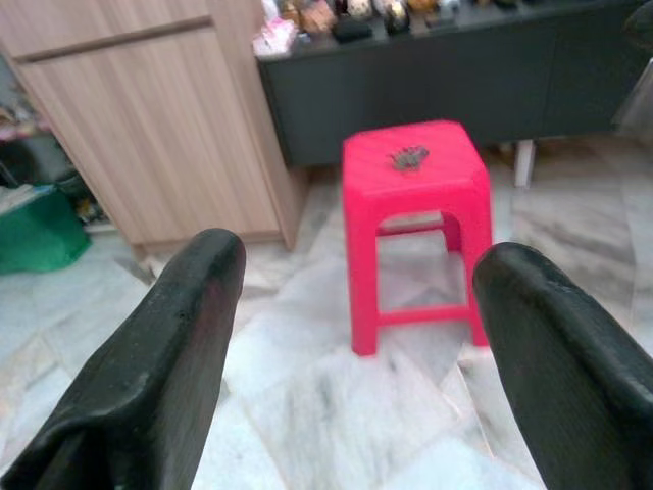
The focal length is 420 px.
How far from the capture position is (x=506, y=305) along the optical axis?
87mm

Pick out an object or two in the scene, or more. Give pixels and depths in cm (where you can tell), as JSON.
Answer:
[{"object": "stool", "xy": [413, 214]}, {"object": "keys", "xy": [408, 157], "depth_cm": 79.5}]

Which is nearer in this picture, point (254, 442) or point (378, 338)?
point (254, 442)

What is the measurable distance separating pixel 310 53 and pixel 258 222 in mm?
509

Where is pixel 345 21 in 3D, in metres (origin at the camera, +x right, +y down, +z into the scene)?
(0.052, -0.625, 1.152)

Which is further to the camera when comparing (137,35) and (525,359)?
(137,35)

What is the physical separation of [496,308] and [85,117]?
127.6cm

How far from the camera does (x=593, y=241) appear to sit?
114.5cm

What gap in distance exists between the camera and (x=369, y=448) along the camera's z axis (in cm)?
82.7

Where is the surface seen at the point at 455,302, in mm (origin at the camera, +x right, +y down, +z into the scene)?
(332, 154, 1061)

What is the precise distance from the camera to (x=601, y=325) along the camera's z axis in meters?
0.066

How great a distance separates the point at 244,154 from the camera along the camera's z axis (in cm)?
113.4

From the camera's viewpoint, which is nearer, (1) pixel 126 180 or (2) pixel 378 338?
(2) pixel 378 338

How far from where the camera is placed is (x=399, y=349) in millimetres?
984

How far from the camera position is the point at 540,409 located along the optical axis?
76 mm

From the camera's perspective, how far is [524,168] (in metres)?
1.349

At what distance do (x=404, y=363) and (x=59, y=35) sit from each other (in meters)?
1.121

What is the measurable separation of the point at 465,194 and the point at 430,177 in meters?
0.071
